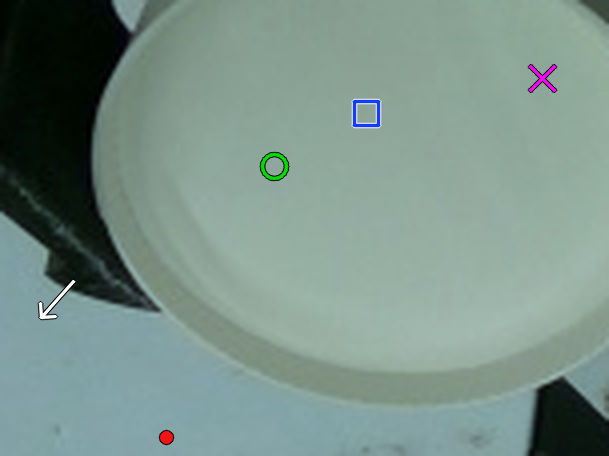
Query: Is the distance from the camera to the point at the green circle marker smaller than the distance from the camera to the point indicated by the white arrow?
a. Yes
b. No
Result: a
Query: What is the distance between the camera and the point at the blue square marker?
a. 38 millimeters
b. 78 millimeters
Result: b
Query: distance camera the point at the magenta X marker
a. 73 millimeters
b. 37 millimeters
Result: a
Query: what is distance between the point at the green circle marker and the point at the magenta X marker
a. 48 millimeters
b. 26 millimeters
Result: b
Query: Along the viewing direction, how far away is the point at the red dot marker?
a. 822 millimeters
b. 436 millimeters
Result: b
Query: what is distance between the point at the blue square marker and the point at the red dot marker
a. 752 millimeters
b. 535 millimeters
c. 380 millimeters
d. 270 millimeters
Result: c
